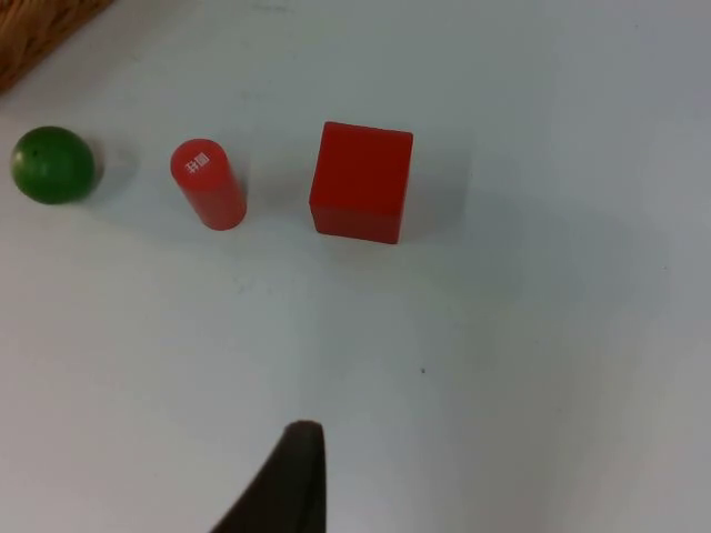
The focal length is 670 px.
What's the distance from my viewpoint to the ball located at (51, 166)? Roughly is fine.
Close to 371mm.
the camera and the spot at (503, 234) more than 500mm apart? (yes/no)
no
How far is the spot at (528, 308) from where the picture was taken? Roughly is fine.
It's roughly 377mm from the lens.
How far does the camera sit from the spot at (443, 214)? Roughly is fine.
I'd estimate 395mm.
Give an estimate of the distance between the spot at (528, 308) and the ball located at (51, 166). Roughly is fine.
About 272mm.
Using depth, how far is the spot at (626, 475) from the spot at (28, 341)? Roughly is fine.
I get 329mm.
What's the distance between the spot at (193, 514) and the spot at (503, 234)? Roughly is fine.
Looks like 227mm.
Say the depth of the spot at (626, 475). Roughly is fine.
Approximately 349mm.
